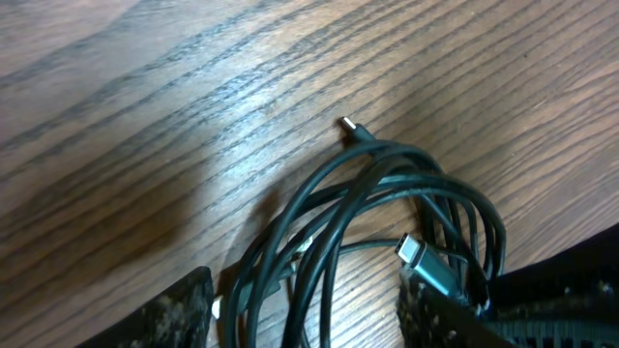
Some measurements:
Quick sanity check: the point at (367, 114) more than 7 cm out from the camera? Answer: yep
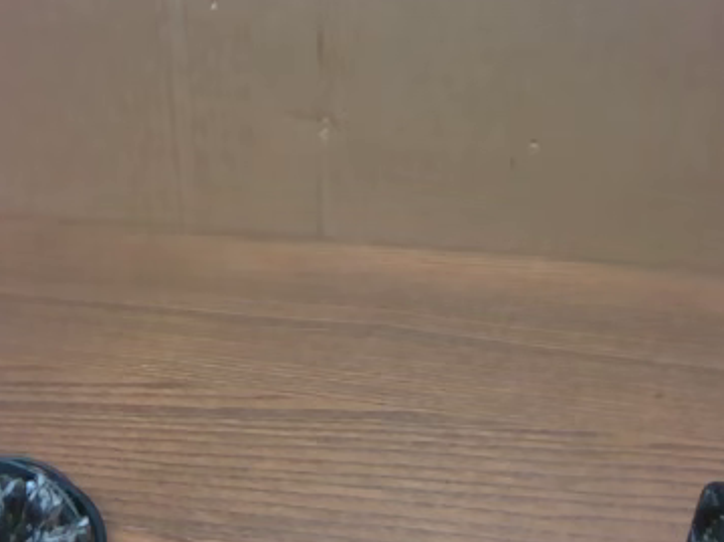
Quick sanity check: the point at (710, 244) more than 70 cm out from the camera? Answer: nope
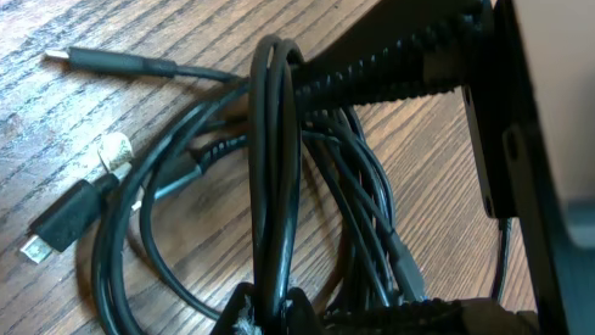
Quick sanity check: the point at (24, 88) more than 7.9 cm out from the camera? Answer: yep
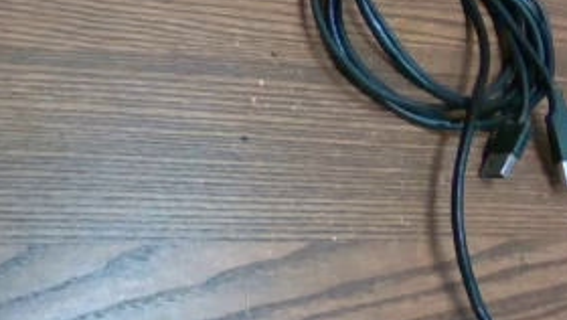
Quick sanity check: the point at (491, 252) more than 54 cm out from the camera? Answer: nope
